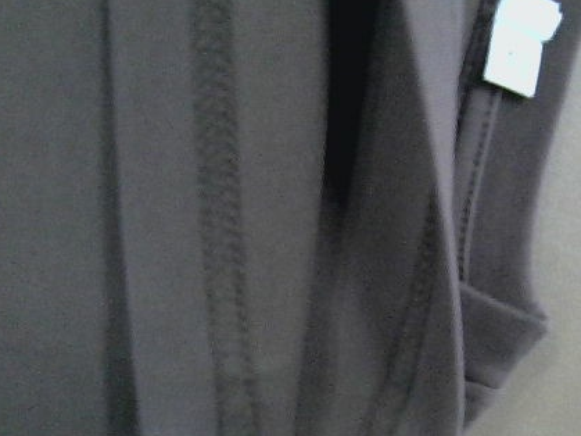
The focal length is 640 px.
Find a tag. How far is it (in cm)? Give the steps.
Position in the image: (527, 20)
Endpoints: (492, 30), (542, 48)
Size in pixels = √((542 − 492)² + (48 − 30)²) = 53 px
Actual size ≈ 1.1 cm
Depth = focal length × actual size / size in pixels = 640 × 1.1 / 53 = 13.3 cm
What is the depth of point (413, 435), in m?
0.136
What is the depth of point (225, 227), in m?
0.129
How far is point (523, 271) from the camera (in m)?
0.140
